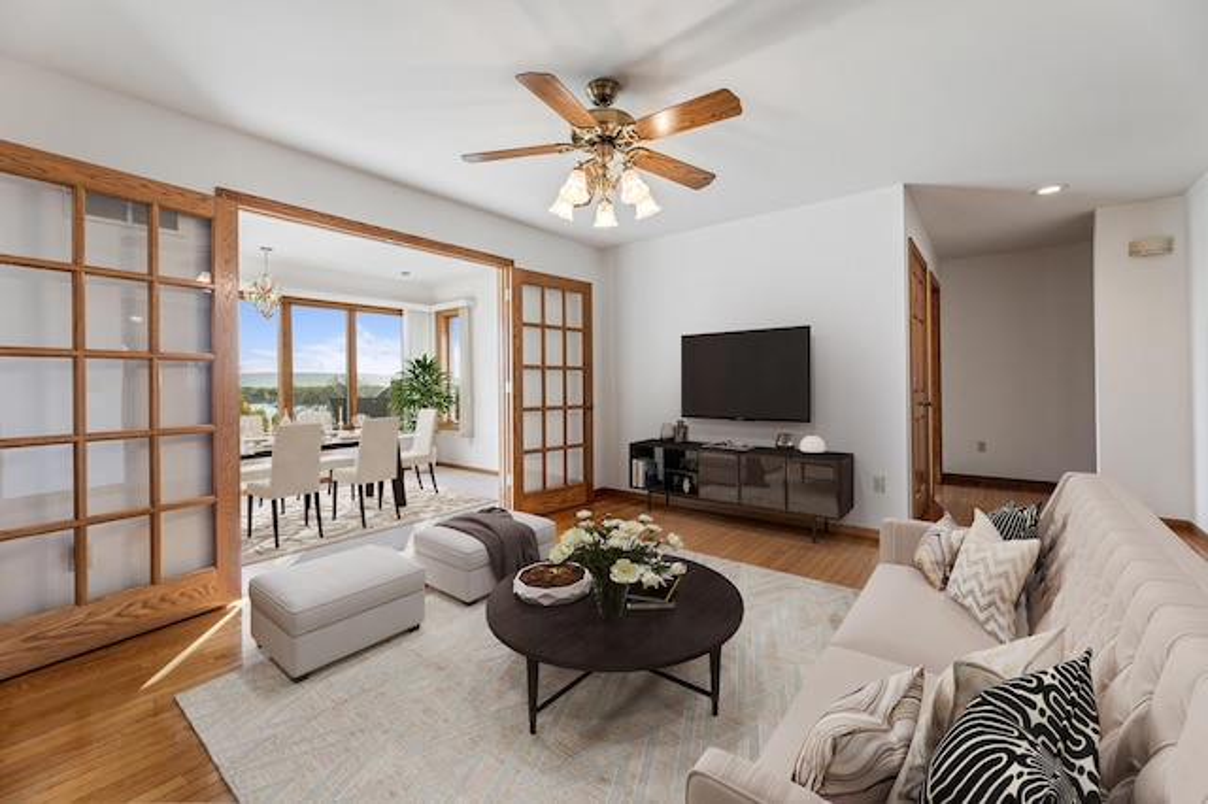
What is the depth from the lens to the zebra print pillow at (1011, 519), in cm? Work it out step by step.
Edges: (987, 516), (1040, 516)
True span across the line of sight ≈ 19.8 cm
Span in pixels = 1040 - 987 = 53 px
Focal length ≈ 520 px
Distance from the camera = focal length * true span / span in pixels = 520 * 19.8 / 53 = 194.3 cm
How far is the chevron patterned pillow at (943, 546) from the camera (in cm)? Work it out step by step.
Edges: (951, 516), (926, 579)
True span across the line of sight ≈ 26.8 cm
Span in pixels = sqrt((951 - 926)^2 + (579 - 516)^2) = 68 px
Distance from the camera = focal length * true span / span in pixels = 520 * 26.8 / 68 = 204.9 cm
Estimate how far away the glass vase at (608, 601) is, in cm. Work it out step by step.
Edges: (610, 580), (610, 622)
True span across the line of sight ≈ 15.4 cm
Span in pixels = 622 - 580 = 42 px
Distance from the camera = focal length * true span / span in pixels = 520 * 15.4 / 42 = 190.7 cm
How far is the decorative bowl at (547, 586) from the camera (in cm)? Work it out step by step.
Edges: (512, 584), (592, 584)
True span across the line of sight ≈ 32.7 cm
Span in pixels = 592 - 512 = 80 px
Distance from the camera = focal length * true span / span in pixels = 520 * 32.7 / 80 = 212.6 cm
